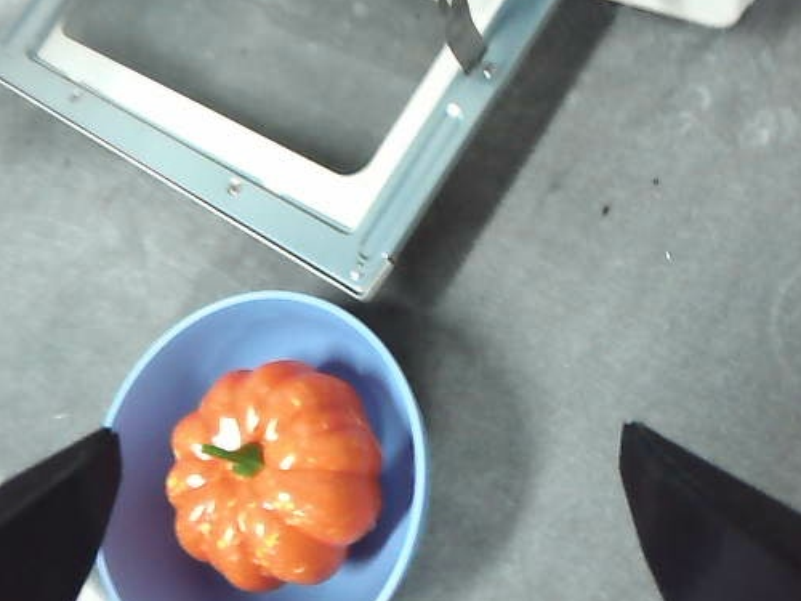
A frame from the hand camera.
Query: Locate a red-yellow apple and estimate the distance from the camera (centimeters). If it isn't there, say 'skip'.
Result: skip
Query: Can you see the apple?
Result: no
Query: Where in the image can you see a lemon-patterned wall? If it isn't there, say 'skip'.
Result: skip
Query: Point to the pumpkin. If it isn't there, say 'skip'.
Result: (x=273, y=475)
